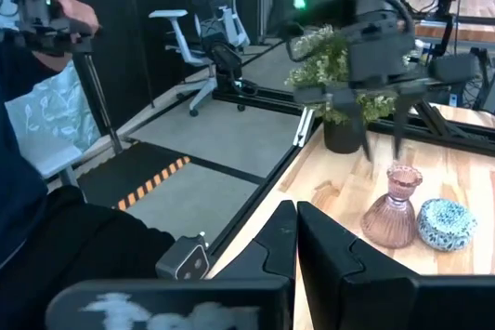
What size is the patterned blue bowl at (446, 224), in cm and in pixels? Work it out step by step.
Physical size ≈ 6.4 cm
Edge pixels: (436, 249), (454, 201)
Size in the image = √((454 - 436)² + (249 - 201)²) = 51 px
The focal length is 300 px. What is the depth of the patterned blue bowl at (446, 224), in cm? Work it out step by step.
Depth = focal length · physical size / size in the image = 300 · 6.4 / 51 = 37.6 cm
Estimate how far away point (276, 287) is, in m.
0.035
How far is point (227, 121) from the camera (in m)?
2.396
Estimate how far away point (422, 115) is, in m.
0.537
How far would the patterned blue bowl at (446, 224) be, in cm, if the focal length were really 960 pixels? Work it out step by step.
Depth = focal length · physical size / size in the image = 960 · 6.4 / 51 = 120.5 cm
